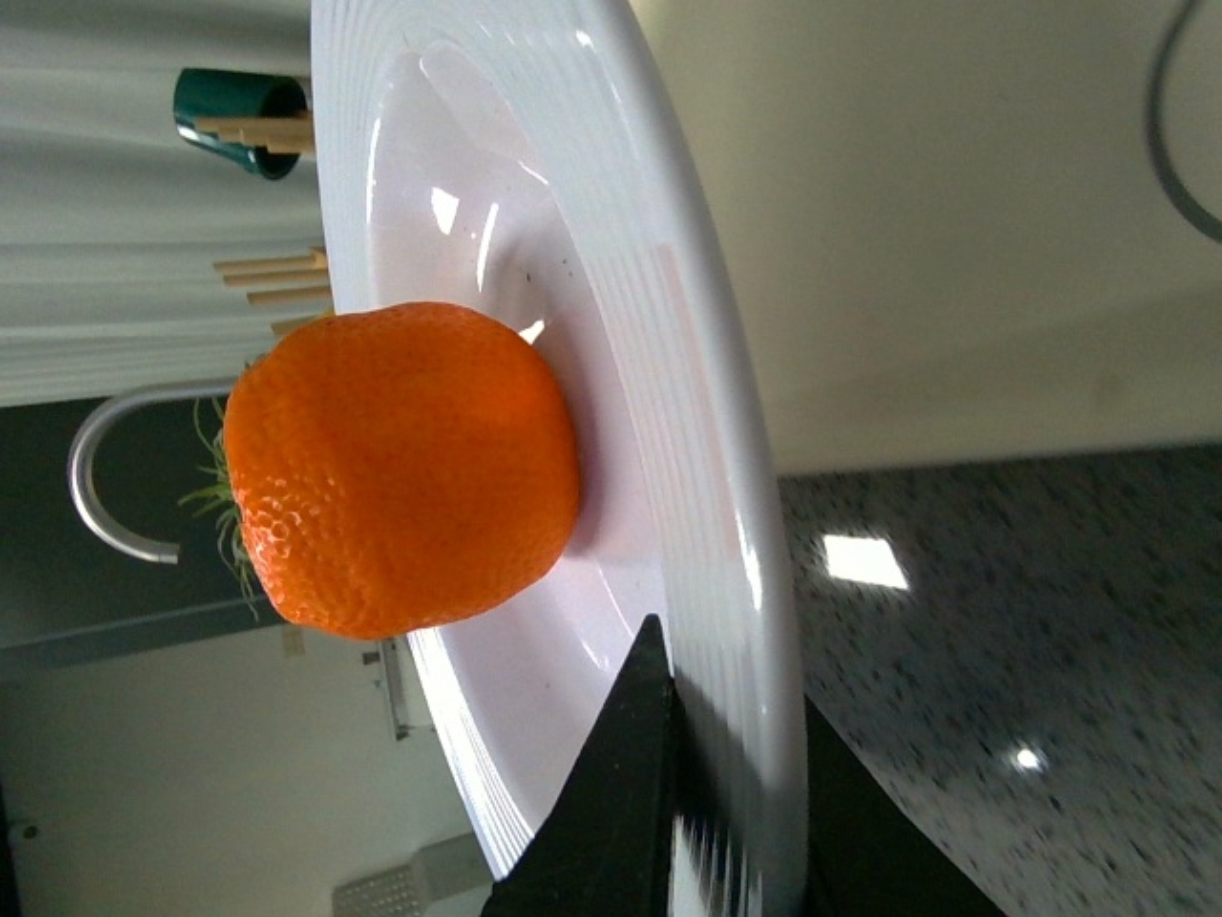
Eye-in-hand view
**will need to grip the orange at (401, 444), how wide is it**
Around 0.064 meters, I'd say.

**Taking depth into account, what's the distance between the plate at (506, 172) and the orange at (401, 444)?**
roughly 0.061 meters

